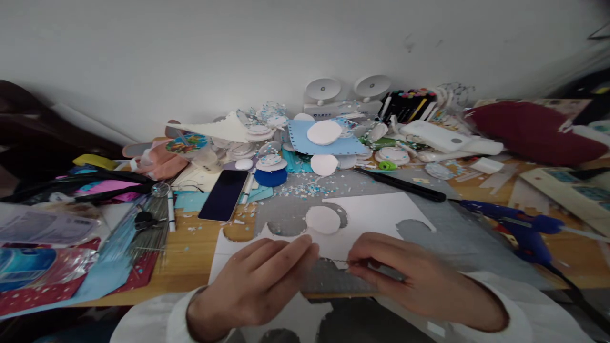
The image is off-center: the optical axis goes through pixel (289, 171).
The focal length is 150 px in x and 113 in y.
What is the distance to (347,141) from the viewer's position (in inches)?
15.46

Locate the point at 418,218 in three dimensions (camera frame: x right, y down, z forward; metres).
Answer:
(0.256, 0.123, 0.299)

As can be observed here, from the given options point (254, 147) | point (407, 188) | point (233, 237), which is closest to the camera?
point (233, 237)

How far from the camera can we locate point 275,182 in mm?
382

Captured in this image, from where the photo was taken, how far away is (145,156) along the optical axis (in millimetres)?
444

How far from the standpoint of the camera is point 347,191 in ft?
1.161

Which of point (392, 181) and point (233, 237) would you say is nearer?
point (233, 237)

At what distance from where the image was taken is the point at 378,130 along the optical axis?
0.404m

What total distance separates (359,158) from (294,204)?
9.61 inches

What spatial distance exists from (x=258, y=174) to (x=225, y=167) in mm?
102

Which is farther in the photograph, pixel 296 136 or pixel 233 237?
pixel 296 136

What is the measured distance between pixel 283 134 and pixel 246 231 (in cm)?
33.5

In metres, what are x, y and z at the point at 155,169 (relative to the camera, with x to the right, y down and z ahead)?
(-0.344, -0.007, 0.390)

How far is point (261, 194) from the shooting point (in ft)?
1.183

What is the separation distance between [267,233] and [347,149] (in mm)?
307

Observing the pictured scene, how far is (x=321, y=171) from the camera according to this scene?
37.9 centimetres

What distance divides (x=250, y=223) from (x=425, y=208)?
365 mm

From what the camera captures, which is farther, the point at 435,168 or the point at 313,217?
the point at 435,168

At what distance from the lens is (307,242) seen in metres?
0.148

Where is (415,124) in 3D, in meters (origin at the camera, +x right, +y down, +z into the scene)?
(0.350, -0.171, 0.420)

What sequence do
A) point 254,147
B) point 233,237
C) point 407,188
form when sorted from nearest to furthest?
1. point 233,237
2. point 407,188
3. point 254,147

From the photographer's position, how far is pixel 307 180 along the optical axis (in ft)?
1.265

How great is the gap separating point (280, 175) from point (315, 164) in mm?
96
